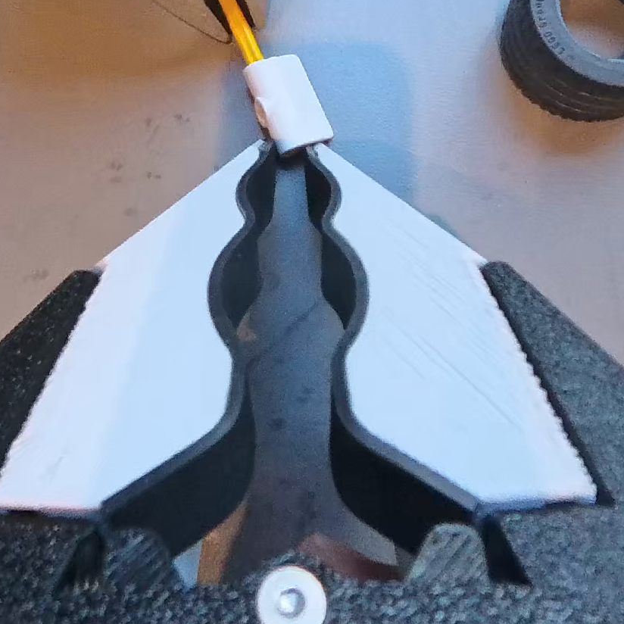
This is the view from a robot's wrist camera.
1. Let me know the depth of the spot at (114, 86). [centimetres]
15.2 cm.
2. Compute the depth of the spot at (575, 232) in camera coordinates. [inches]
5.8 in.
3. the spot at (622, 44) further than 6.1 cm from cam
Yep.
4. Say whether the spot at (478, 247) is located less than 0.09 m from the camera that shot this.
Nope.
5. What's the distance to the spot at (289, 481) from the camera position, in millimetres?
151 mm.
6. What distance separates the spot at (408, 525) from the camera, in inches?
3.0 in.
